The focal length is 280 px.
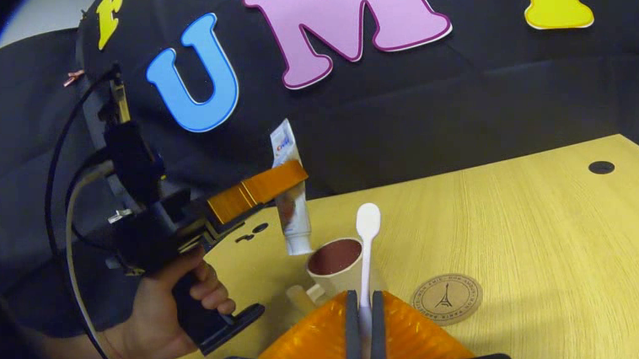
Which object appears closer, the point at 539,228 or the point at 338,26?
the point at 539,228

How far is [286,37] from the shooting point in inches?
19.26

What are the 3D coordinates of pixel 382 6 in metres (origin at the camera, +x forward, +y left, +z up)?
(0.395, -0.103, 0.364)

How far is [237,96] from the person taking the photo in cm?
61.1

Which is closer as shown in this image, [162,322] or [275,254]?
[162,322]

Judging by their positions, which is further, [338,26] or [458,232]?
[338,26]

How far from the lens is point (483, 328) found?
0.188 metres

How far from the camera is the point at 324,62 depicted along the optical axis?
1.638 feet

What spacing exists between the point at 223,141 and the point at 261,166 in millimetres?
132

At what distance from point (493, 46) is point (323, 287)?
1.702ft

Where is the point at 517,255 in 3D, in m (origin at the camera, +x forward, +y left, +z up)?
(0.248, -0.232, -0.106)

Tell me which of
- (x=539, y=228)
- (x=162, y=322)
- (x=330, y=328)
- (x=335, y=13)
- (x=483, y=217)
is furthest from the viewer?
(x=335, y=13)

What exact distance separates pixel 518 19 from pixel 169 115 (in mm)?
915

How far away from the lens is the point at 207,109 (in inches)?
26.04

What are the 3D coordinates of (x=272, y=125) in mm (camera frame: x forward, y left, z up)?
(633, 114, 144)

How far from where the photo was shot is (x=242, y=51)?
0.538m

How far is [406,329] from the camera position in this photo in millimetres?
93

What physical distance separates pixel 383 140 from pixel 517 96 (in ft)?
0.988

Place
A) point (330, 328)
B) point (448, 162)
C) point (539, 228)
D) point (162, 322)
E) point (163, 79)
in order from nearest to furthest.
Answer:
point (330, 328) < point (162, 322) < point (539, 228) < point (448, 162) < point (163, 79)

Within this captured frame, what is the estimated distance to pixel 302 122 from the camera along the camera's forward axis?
60.5cm

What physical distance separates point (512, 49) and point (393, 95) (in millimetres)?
263

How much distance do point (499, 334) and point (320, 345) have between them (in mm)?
205

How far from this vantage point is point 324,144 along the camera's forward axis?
62.1 centimetres
